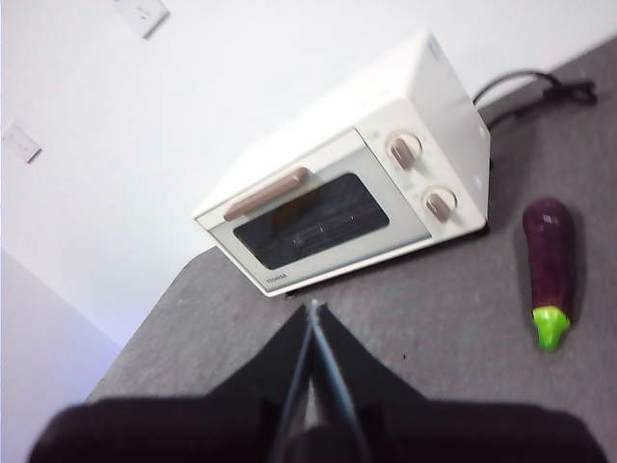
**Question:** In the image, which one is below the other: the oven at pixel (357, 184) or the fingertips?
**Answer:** the fingertips

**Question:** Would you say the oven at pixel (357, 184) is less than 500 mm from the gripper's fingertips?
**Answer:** yep

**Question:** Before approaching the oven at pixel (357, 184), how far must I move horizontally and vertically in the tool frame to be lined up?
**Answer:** right: 48 mm, then down: 59 mm

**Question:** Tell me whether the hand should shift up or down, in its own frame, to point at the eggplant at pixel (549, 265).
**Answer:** down

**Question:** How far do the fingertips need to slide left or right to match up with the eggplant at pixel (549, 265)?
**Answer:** right: 202 mm

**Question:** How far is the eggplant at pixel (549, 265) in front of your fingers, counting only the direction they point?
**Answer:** 225 mm

